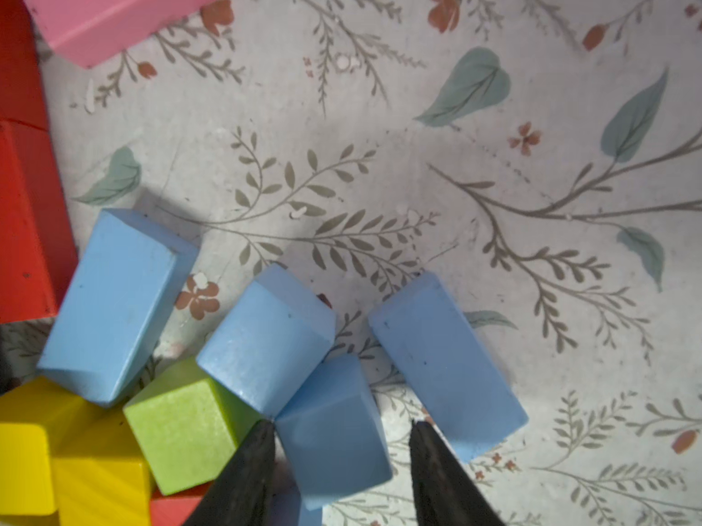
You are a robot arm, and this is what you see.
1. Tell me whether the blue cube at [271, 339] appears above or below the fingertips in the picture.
Above
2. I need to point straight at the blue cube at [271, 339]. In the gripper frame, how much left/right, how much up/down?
Left by 2.2 cm / up by 2.8 cm
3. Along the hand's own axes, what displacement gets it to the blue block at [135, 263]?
Left by 7.1 cm / up by 4.3 cm / forward by 2.9 cm
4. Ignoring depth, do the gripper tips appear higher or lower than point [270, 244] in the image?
Lower
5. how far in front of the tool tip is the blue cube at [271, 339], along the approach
Roughly 1.1 cm
